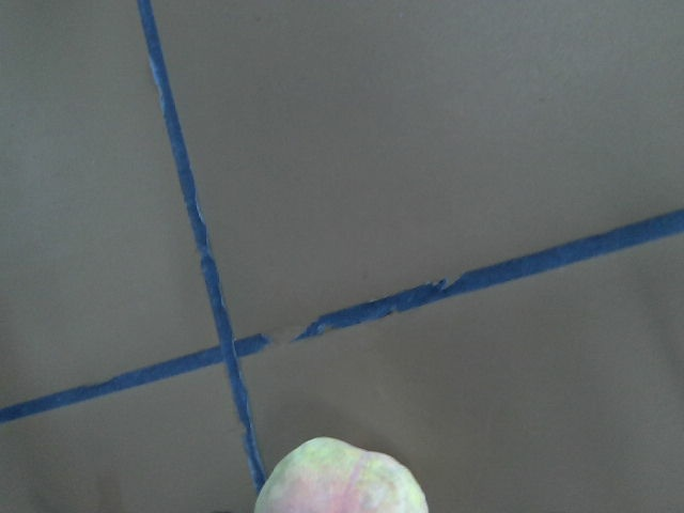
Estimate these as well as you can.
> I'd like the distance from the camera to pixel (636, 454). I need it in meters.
Approximately 0.218 meters.
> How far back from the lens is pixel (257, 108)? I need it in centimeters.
I'd estimate 29.2 centimeters.
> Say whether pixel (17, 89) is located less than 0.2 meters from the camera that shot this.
no
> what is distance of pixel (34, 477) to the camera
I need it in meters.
0.330 meters from the camera.
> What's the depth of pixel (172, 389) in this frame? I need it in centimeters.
29.9 centimeters from the camera.
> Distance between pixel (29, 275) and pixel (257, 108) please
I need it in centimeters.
Roughly 20.3 centimeters.
